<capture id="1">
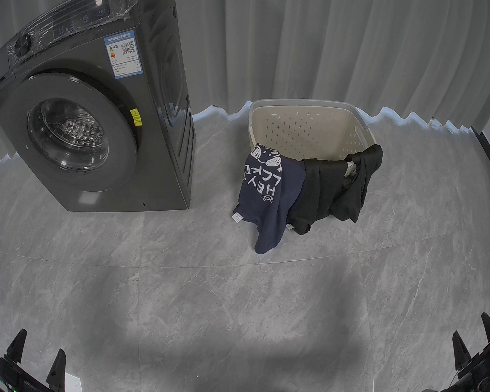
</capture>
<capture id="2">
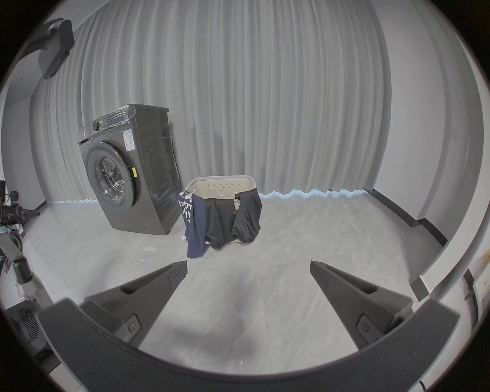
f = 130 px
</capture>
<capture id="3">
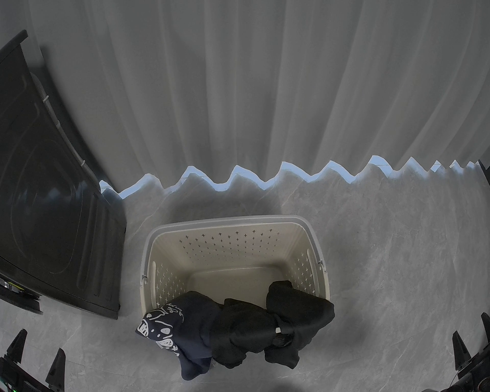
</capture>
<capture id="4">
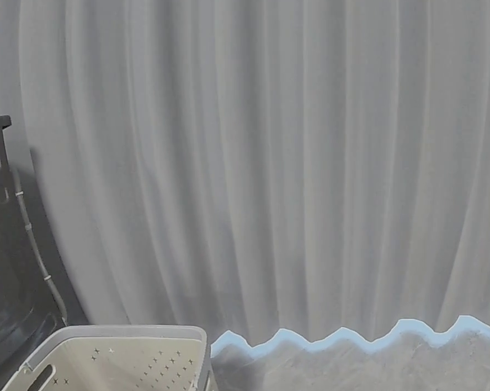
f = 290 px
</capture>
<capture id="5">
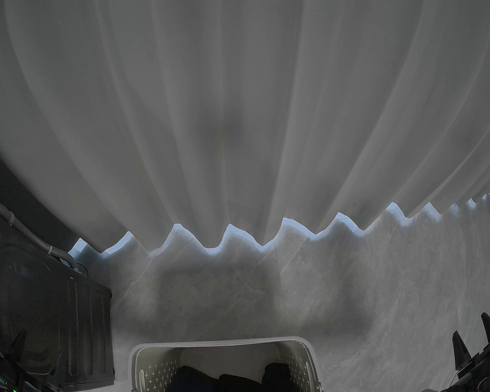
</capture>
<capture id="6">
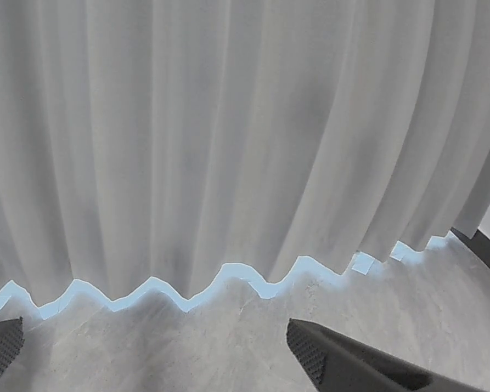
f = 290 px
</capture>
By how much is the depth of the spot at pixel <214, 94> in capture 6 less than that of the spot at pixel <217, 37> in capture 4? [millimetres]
225
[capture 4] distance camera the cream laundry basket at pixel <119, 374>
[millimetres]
553
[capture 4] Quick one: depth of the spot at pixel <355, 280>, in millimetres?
787
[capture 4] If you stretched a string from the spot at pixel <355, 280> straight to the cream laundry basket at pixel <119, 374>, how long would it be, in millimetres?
680
